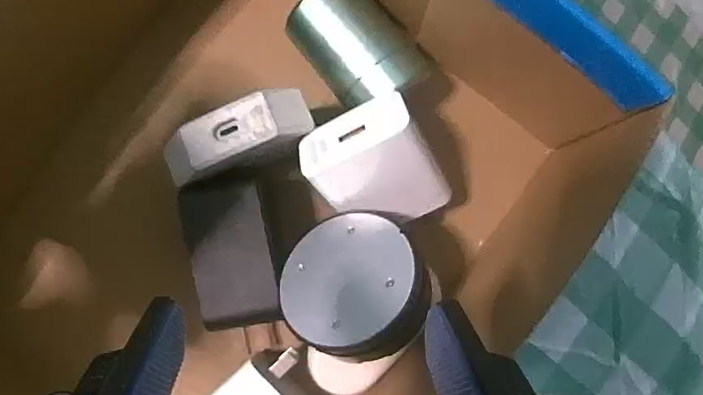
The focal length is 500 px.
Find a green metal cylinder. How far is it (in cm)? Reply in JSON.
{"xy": [357, 40], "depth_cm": 21.0}
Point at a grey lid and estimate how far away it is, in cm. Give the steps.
Pixel: (349, 280)
Edges: (334, 356), (379, 216)
Apparent size = √((379 - 334)² + (356 - 216)²) = 147 px
Physical size ≈ 5.8 cm
Distance from the camera = focal length × physical size / apparent size = 500 × 5.8 / 147 = 19.7 cm
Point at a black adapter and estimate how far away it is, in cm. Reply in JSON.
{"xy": [232, 258], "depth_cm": 20.8}
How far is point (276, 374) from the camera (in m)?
0.223
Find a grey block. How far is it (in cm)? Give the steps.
Pixel: (236, 137)
Edges: (166, 162), (308, 109)
Apparent size = √((308 - 166)² + (162 - 109)²) = 152 px
Physical size ≈ 6.6 cm
Distance from the camera = focal length × physical size / apparent size = 500 × 6.6 / 152 = 21.7 cm
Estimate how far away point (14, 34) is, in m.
0.185
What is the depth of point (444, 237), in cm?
23.8
